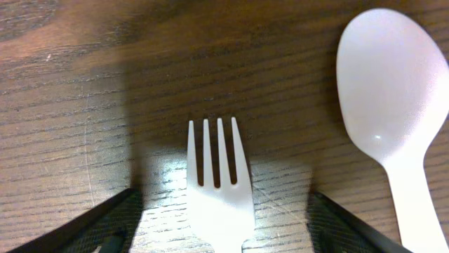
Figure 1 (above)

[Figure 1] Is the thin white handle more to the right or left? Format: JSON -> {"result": "right"}
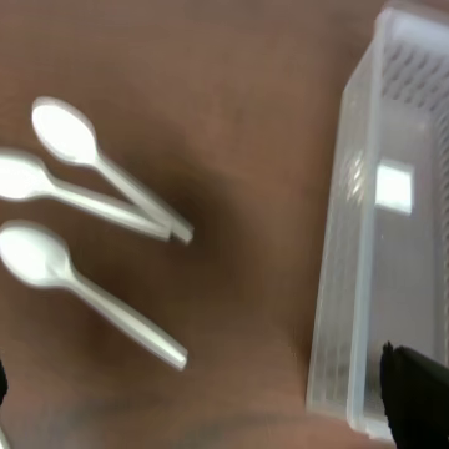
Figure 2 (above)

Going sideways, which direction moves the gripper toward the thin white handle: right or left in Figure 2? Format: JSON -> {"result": "left"}
